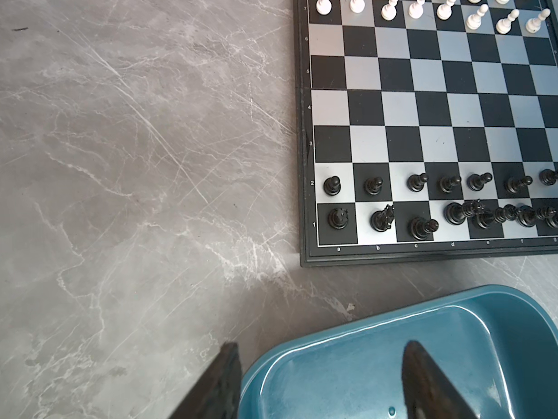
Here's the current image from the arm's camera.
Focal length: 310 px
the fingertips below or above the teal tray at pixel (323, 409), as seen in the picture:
Above.
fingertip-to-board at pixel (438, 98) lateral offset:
Right by 4.9 inches.
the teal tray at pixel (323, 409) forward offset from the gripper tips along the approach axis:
3.4 inches.
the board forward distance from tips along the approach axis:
10.2 inches.
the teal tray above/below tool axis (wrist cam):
Down by 7.0 inches.
